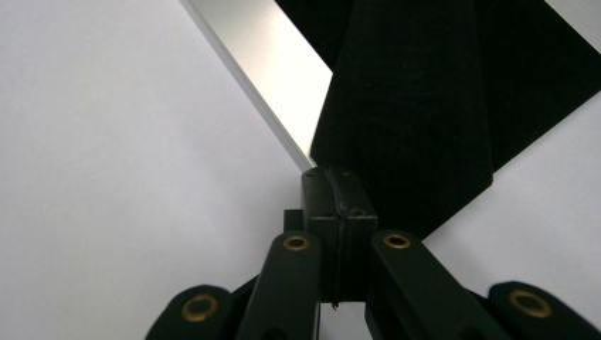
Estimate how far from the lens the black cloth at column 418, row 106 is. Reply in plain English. The black cloth at column 418, row 106 sits about 12.3 cm away.
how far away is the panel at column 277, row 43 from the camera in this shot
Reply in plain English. 13.0 cm or so.
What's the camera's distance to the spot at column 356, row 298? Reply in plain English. That's 7.8 cm.
